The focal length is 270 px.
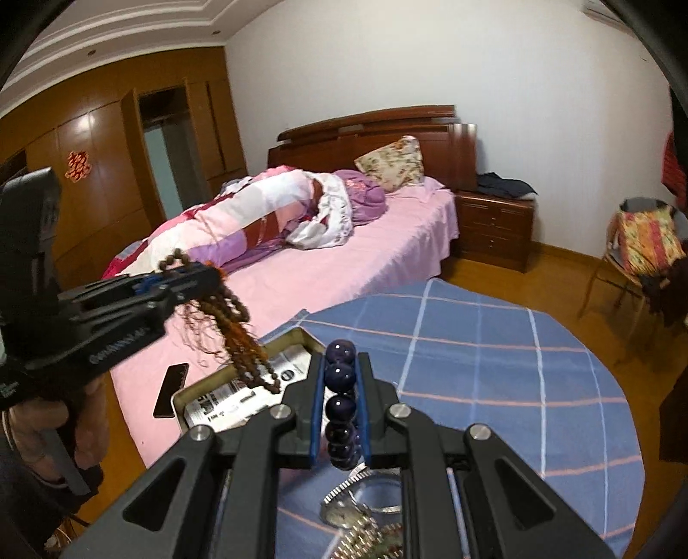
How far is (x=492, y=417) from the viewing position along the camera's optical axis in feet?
0.746

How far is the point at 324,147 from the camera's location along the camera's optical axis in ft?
6.629

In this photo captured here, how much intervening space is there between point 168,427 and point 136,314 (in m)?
0.499

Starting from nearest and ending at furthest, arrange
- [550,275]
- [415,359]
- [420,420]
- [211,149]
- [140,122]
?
[420,420], [415,359], [550,275], [140,122], [211,149]

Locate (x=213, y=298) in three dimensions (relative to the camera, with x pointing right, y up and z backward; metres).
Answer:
(-0.091, -0.004, -0.182)

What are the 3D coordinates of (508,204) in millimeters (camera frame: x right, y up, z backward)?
(1031, 531, -1266)

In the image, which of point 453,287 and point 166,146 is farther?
point 166,146

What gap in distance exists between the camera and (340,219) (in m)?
1.078

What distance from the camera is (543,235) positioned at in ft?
4.898

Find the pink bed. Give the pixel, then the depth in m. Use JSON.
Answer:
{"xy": [344, 267], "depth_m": 0.883}

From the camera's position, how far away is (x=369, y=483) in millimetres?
203

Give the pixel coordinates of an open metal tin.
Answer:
[241,387]

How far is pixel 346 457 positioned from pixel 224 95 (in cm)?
362.8

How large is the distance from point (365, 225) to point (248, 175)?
2517mm

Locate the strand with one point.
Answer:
[241,339]

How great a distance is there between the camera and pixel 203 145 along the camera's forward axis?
2.320 m

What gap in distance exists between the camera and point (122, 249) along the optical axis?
1915 mm

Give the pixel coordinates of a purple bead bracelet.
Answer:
[339,406]

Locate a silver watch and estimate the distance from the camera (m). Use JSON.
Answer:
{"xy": [348, 502], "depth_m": 0.171}

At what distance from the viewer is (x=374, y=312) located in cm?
40.6

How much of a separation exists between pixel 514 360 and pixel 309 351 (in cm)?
27.9

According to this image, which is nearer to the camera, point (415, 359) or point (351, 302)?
point (415, 359)

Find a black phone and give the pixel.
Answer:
(171, 388)
